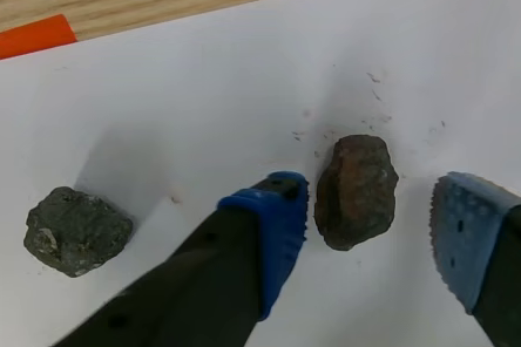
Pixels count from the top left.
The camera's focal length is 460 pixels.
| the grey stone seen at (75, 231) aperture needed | 2.4 cm |
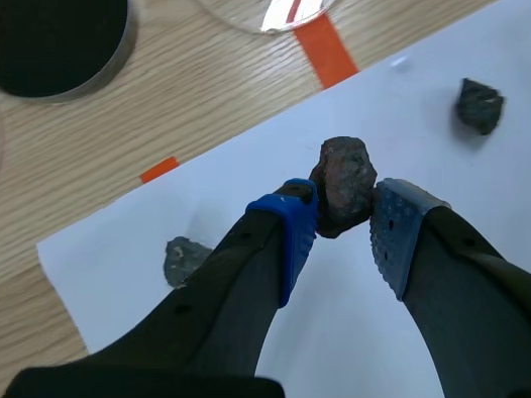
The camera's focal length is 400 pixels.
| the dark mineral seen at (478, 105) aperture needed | 2.1 cm |
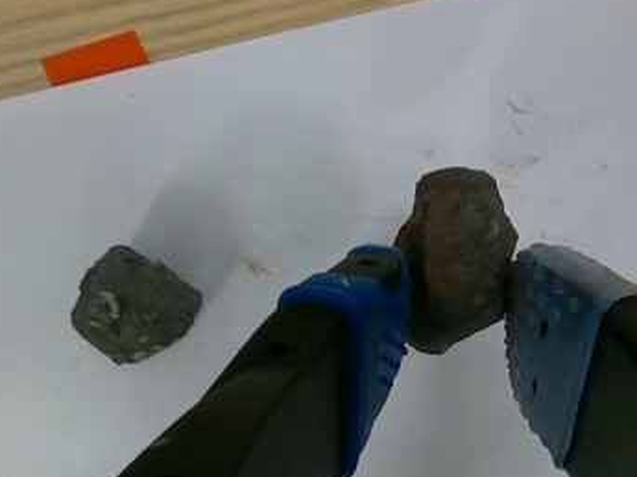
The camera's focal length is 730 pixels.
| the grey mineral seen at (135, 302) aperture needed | 2.3 cm |
